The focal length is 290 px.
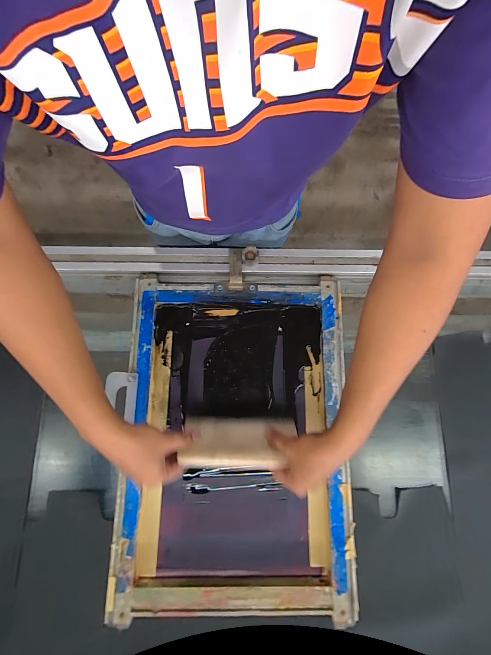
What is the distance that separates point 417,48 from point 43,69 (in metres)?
0.235

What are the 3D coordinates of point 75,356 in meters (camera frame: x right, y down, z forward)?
(-0.187, 0.032, 0.322)

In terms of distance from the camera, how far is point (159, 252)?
590 millimetres

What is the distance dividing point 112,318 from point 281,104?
0.490m

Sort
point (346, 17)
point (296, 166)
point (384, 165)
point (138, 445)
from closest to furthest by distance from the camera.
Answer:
1. point (346, 17)
2. point (296, 166)
3. point (138, 445)
4. point (384, 165)

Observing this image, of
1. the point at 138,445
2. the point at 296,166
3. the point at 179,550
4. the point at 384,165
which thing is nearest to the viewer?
the point at 296,166

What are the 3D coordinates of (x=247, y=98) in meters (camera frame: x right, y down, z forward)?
(0.001, -0.166, 0.213)

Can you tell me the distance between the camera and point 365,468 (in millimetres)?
528

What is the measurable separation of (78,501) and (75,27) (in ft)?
2.127

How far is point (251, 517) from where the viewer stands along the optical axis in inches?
19.94

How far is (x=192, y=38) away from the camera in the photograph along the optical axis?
0.615ft

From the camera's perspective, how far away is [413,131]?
0.670 feet

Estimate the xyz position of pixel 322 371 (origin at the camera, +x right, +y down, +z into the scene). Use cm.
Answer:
(14.7, 8.4, 55.5)

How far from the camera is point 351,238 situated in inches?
55.34

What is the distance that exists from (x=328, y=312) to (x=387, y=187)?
1213mm

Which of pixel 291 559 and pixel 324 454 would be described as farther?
pixel 291 559

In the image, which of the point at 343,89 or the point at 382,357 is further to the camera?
the point at 382,357

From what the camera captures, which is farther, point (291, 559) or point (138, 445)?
point (291, 559)

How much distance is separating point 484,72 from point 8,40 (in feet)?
0.892

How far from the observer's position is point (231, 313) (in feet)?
1.909

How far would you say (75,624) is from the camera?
0.455 meters

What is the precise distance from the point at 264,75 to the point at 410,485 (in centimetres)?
62.5

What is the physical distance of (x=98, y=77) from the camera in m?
0.203
